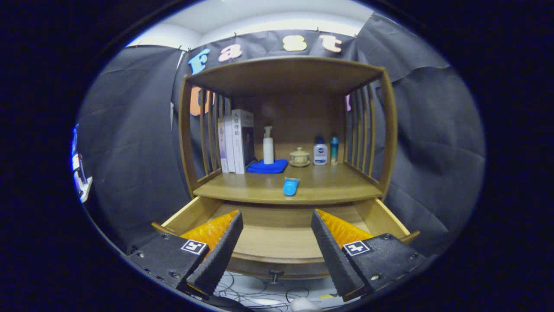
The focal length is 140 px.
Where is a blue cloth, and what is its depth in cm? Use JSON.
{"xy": [256, 168], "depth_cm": 53.1}
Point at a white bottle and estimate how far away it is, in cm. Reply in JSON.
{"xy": [268, 140], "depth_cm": 59.2}
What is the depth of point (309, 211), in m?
0.42
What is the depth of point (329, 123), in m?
0.60
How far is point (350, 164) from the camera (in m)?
0.54
